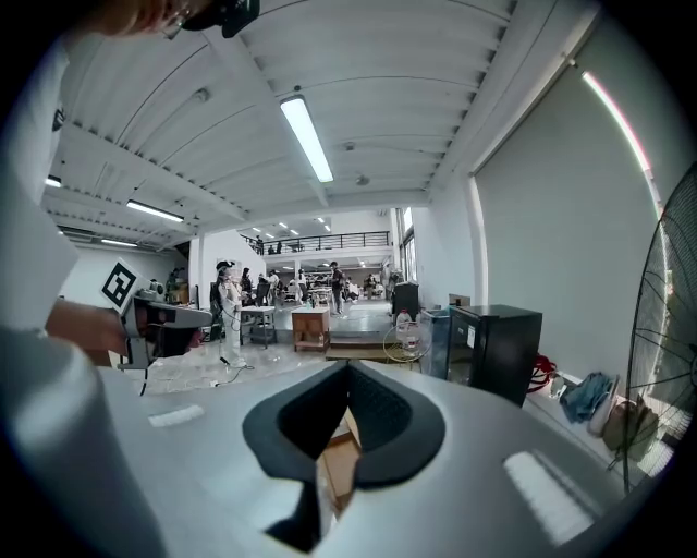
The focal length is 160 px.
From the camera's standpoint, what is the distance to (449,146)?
5.167 ft

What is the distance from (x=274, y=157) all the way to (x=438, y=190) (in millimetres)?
2547

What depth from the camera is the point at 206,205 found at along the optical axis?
104.62 inches

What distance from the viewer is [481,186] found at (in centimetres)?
151.4

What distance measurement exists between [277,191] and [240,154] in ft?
3.470

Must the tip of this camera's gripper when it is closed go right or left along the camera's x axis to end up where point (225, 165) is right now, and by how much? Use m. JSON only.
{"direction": "left", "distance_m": 1.657}

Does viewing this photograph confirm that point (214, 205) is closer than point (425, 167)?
No

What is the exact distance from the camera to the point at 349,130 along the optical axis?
1443mm

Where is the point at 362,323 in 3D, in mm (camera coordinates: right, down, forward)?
(362, 1029, 3744)

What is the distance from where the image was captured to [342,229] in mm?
5042

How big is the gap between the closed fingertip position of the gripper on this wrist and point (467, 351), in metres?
0.914

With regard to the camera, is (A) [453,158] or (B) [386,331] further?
(B) [386,331]

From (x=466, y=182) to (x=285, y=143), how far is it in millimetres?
2306

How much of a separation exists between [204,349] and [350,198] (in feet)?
13.692

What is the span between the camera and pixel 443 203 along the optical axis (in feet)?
7.455

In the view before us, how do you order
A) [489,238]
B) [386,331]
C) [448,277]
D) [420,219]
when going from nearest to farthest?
[489,238] < [448,277] < [386,331] < [420,219]

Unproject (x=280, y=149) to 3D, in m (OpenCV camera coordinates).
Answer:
(-0.822, -1.608, 1.657)

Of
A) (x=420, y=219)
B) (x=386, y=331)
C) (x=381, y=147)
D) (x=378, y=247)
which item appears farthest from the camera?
(x=378, y=247)

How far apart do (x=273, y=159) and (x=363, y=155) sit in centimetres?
119.6

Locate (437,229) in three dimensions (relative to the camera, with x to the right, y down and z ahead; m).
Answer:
(1.610, -0.881, 2.641)

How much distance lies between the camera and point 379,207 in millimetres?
2971

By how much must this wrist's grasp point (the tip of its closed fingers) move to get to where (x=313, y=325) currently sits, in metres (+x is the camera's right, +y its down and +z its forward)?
(-0.578, 0.758, 2.682)

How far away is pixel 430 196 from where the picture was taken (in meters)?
2.644

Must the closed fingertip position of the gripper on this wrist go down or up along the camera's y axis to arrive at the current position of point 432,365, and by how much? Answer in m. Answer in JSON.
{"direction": "down", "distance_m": 0.980}

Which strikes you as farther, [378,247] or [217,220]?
[378,247]

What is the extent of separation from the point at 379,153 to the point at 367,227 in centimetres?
317.2

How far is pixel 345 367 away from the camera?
98mm
